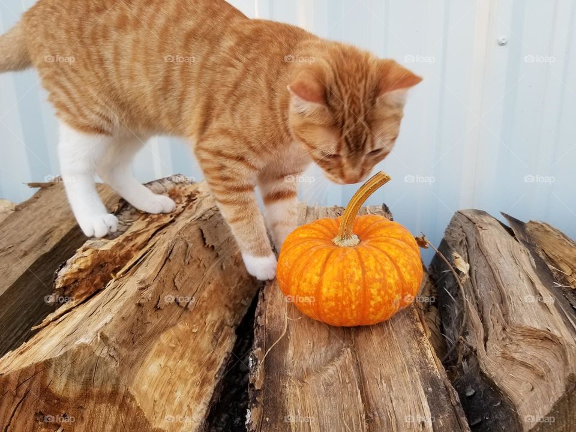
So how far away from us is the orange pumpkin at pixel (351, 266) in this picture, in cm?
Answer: around 43.4 cm
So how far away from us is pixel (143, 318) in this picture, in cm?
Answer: around 43.7 cm
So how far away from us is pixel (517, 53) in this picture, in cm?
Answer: around 62.4 cm
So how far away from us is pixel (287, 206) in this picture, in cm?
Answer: around 56.8 cm
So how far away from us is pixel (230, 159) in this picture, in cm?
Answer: around 49.6 cm
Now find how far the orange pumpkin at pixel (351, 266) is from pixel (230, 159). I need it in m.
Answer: around 0.133 m
